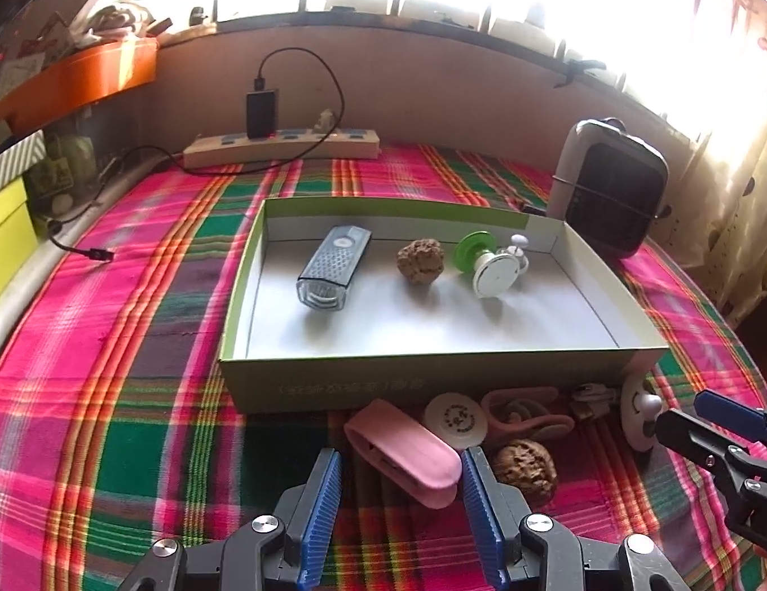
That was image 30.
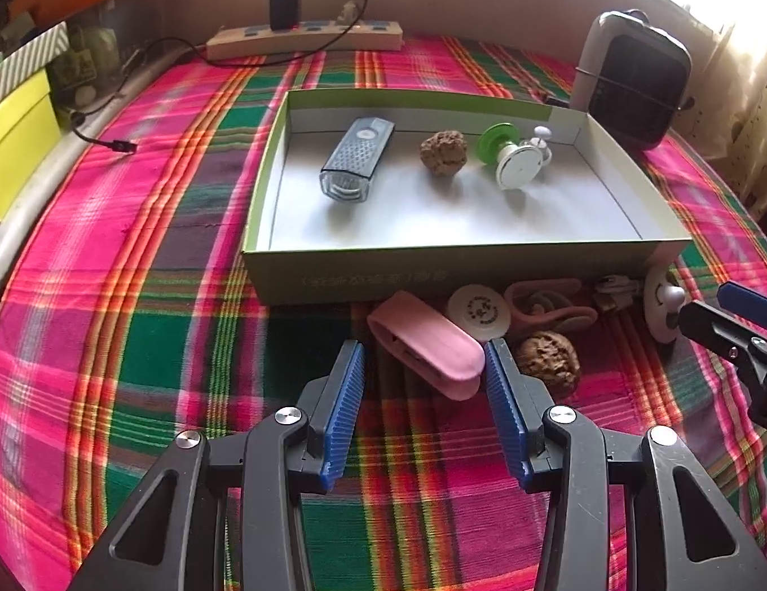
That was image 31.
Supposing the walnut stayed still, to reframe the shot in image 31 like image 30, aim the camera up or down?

up

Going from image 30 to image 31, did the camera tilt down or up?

down

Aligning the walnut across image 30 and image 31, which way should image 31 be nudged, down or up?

down

